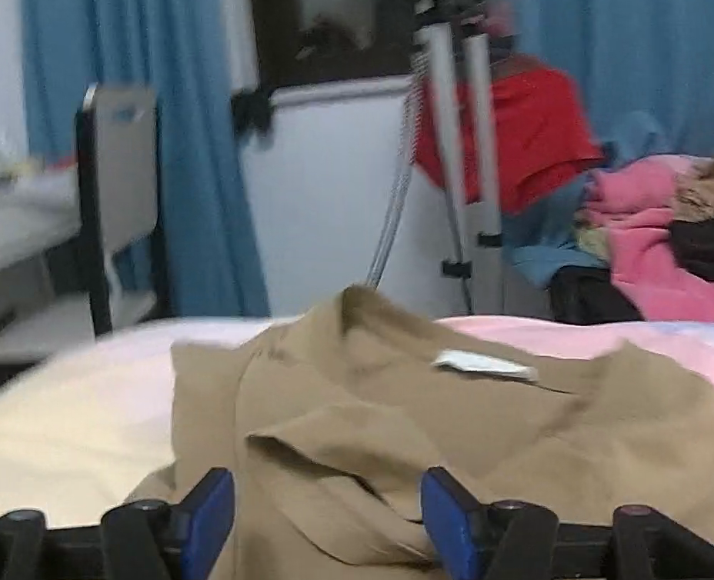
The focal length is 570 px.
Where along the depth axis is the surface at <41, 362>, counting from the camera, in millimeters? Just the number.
1123
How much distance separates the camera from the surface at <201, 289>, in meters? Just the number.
1.571
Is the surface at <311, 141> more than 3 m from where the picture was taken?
no
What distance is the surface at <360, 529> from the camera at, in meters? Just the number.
0.172
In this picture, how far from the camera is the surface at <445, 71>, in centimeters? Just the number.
82.5
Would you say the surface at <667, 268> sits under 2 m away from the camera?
yes
